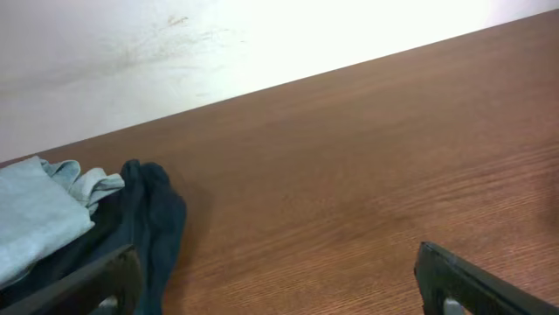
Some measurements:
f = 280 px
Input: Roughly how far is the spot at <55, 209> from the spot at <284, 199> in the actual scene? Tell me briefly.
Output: Estimated: 0.229 m.
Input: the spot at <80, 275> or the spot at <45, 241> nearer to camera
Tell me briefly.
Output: The spot at <80, 275> is nearer.
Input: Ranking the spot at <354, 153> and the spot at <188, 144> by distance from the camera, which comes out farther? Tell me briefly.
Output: It would be the spot at <188, 144>.
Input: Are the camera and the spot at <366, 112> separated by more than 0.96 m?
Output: No
